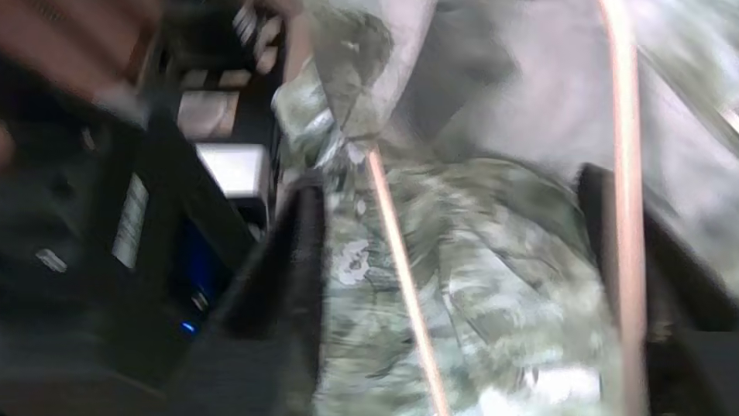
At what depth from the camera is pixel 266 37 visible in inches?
22.90

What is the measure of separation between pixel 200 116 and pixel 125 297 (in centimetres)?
35.6

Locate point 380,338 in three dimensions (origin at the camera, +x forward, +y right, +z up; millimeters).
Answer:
(379, 9, -99)

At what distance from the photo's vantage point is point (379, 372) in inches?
14.18

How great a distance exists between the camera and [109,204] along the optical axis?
0.222m

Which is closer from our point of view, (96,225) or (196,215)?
(96,225)

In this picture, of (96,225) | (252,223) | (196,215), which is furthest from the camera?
(252,223)

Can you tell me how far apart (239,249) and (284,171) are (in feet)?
0.531

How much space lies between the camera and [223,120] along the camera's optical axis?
1.776 ft

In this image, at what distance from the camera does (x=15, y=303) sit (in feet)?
0.647

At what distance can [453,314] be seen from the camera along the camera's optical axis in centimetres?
34.7

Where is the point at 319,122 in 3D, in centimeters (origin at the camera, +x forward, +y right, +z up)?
(48.6, -4.8, 8.3)

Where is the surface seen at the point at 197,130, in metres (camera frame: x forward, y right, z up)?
(0.537, -0.180, 0.082)

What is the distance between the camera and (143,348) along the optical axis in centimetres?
23.8

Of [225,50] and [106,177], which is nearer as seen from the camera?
[106,177]

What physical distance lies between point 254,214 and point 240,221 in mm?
91

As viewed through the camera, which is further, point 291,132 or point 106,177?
point 291,132

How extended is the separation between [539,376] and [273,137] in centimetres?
34.9

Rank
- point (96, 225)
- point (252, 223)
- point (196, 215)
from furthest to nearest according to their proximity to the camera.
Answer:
point (252, 223) > point (196, 215) > point (96, 225)

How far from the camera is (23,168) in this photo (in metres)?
0.218

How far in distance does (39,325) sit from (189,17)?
1.246 feet

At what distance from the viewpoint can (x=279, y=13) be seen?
0.596 meters

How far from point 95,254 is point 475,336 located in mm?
234
